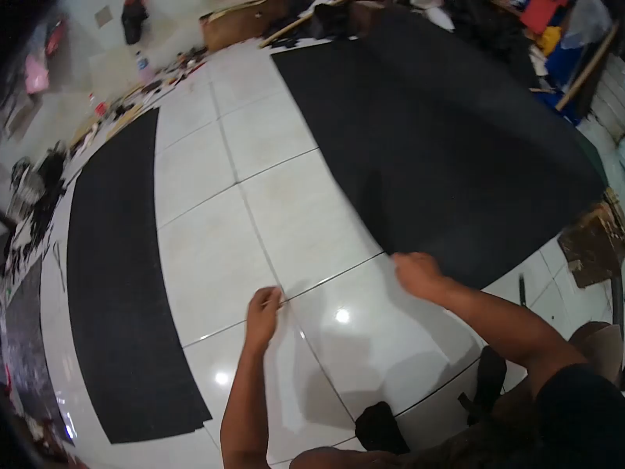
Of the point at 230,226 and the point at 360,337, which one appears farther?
the point at 230,226

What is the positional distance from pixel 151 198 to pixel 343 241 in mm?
751

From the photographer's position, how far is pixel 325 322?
0.558 metres

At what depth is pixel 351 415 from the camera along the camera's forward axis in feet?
1.503

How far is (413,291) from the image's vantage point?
392 millimetres

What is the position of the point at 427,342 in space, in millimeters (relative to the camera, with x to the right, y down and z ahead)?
(280, 269, 503)

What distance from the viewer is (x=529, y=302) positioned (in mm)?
486

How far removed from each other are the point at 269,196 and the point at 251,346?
437 millimetres

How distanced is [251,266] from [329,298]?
223 millimetres

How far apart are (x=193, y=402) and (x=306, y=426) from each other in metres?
0.315

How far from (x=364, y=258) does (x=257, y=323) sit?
315 millimetres

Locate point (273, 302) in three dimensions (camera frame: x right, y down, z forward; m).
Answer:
(-0.076, 0.130, 0.445)

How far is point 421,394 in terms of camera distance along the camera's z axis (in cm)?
45.4

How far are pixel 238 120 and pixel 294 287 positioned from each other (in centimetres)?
65.7

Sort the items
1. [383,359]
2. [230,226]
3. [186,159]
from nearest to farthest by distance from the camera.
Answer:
[383,359], [230,226], [186,159]

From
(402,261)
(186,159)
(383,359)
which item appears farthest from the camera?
(186,159)

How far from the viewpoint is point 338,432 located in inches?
17.51

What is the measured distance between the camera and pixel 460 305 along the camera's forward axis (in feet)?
1.047

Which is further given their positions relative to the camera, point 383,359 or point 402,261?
point 383,359

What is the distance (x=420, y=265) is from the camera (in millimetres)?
397

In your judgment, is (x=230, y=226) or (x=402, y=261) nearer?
(x=402, y=261)

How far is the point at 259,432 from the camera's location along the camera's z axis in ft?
1.022

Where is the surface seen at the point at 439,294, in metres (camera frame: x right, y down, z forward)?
(0.211, 0.102, 0.354)
